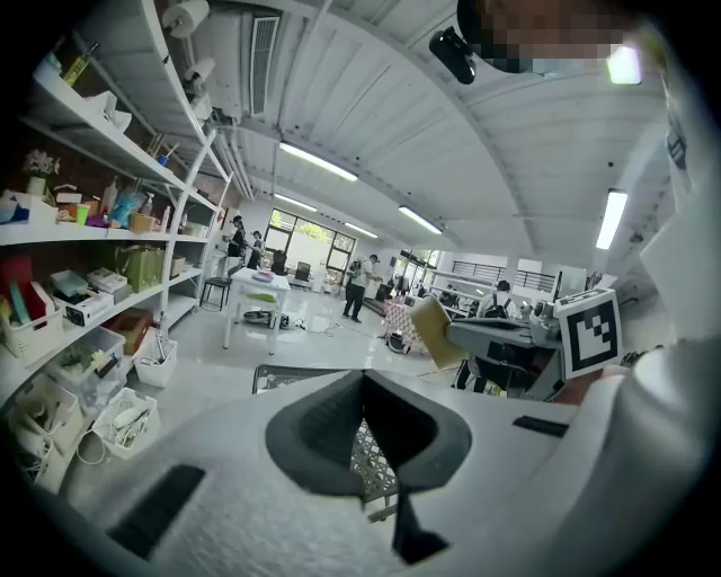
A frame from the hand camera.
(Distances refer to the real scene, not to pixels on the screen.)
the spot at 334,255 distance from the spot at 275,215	7.2 ft
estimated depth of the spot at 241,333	6.1 ft
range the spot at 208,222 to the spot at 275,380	7.9 ft
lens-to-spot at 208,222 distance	5.7 ft
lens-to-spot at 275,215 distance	15.2 ft
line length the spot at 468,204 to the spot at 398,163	4.6 ft
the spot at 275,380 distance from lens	1.9 ft
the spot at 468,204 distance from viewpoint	8.3 ft
